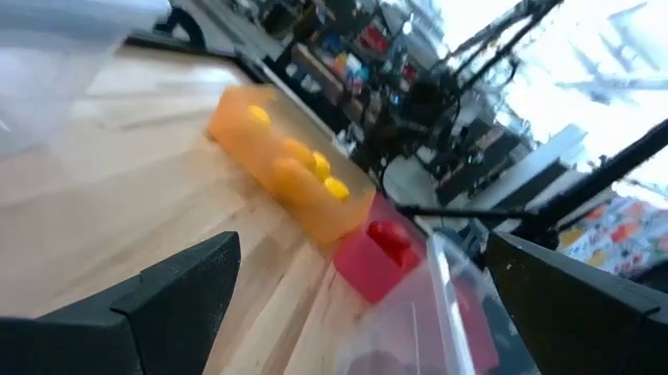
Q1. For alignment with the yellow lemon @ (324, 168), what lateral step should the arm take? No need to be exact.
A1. 3cm to the left.

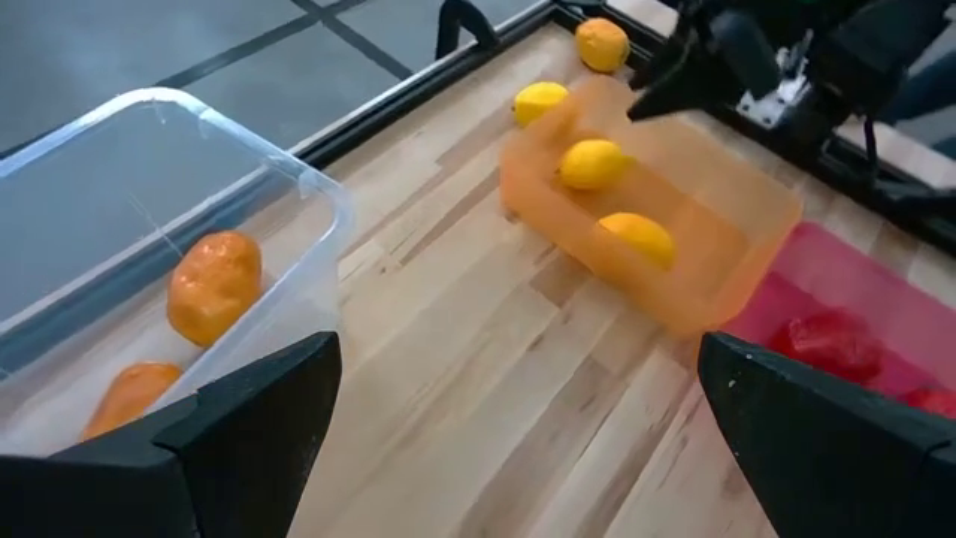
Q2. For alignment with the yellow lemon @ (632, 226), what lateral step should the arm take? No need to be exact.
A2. 13cm to the right.

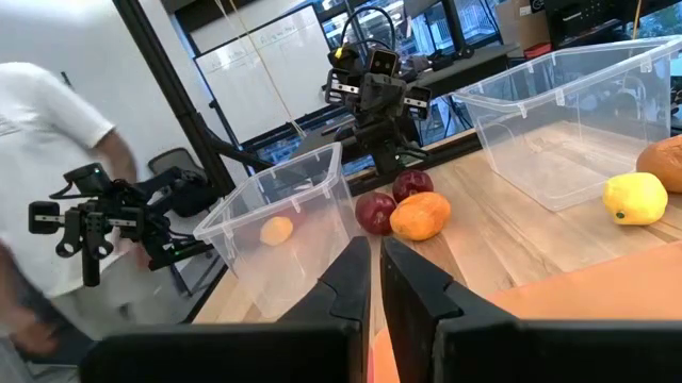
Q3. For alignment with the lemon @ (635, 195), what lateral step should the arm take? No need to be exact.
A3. 27cm to the right.

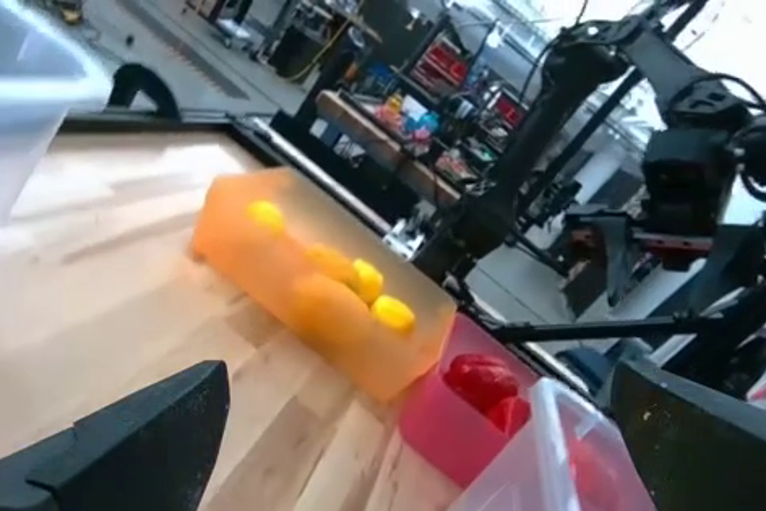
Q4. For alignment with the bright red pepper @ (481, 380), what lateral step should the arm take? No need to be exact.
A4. 9cm to the right.

